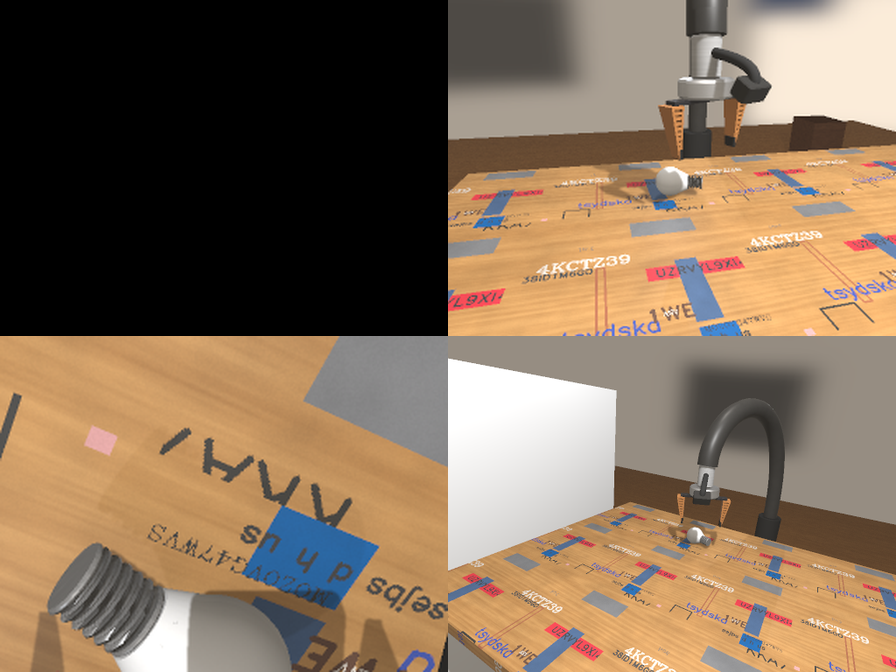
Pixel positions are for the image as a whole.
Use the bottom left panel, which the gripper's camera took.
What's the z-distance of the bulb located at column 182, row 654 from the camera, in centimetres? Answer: 19.6 centimetres, roughly.
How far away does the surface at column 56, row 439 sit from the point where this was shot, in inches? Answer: 8.1 inches or so.
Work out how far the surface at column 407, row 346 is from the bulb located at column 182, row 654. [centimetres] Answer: That's roughly 11.0 centimetres.
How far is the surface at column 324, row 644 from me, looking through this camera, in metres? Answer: Looks like 0.246 metres.
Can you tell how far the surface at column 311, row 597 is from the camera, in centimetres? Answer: I'd estimate 23.5 centimetres.
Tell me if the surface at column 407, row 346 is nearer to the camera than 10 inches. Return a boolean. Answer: True
